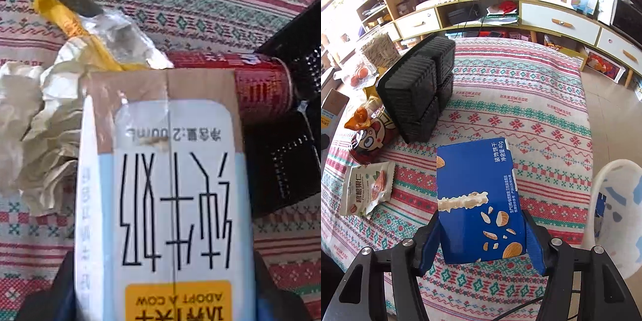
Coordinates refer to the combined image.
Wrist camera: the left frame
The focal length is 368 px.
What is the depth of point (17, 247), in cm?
18.0
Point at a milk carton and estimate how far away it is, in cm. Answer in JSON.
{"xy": [163, 247], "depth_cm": 9.8}
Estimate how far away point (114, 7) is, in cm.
28.1
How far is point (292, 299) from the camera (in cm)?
9.2
